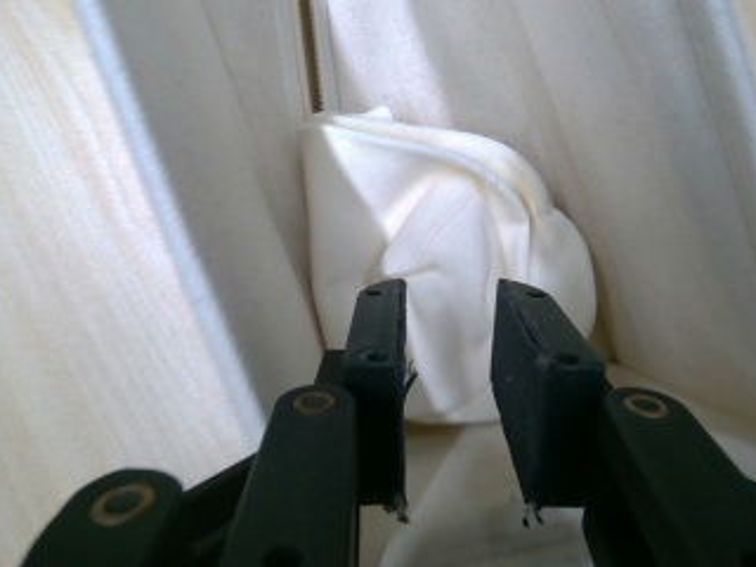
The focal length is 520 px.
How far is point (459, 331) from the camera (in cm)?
13.9
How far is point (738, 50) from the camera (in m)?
0.09
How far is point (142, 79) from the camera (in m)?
0.09
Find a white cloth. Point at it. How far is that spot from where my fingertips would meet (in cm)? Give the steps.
Where the fingertips would meet: pixel (439, 313), depth ≈ 11.2 cm
White cloth: pixel (435, 216), depth ≈ 14.0 cm
Forward = object depth - fingertip depth = 14.0 - 11.2 = 2.8 cm
Right of the fingertips ≈ 0.1 cm
Down from the fingertips ≈ -2.5 cm
Straight-line distance = √(forward² + right² + down²) = √(2.8² + 0.1² + (-2.5)²) = 3.8 cm
